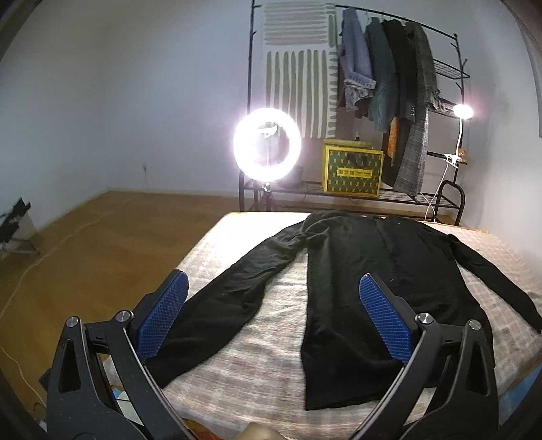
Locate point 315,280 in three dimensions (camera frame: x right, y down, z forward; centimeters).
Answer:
(9.0, 13.3, 39.9)

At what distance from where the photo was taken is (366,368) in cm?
20.2

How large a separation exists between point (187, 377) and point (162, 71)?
7.246 ft

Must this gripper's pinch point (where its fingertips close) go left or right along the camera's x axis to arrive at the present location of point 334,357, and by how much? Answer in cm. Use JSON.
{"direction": "right", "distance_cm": 8.9}

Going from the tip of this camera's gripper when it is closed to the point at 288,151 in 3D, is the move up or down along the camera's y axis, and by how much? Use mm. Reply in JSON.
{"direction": "up", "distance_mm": 276}

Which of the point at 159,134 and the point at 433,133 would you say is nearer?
the point at 433,133

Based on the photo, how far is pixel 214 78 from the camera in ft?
4.56

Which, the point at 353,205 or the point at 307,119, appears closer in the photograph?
the point at 307,119

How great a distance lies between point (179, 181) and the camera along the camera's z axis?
1899 millimetres

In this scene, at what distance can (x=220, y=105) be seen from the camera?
58.35 inches

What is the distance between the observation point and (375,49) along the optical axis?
0.67 m

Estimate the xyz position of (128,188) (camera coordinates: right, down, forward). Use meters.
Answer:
(-1.747, -0.319, 2.102)

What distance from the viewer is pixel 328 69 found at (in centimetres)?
89.2

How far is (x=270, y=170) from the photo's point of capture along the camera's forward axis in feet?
2.55

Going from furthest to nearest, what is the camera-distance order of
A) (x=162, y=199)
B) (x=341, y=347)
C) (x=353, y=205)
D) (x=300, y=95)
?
(x=162, y=199), (x=353, y=205), (x=300, y=95), (x=341, y=347)

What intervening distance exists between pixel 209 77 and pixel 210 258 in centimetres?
156.8

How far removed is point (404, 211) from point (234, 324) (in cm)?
152.8

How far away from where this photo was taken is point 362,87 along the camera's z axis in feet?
2.35

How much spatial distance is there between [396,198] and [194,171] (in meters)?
1.68

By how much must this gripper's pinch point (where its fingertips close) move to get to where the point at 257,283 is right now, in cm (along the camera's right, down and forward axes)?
(-2.5, 10.3, 26.5)

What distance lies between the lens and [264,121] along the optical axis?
706 millimetres

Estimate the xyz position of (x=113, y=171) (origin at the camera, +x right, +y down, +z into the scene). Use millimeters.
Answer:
(-1976, -542, 2032)

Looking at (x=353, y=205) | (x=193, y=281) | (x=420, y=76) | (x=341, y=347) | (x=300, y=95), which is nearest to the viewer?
(x=341, y=347)

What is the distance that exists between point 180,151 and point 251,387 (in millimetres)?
1937

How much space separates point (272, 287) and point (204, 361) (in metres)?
0.20

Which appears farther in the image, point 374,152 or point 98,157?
point 98,157

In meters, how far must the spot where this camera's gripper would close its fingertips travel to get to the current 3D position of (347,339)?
0.22
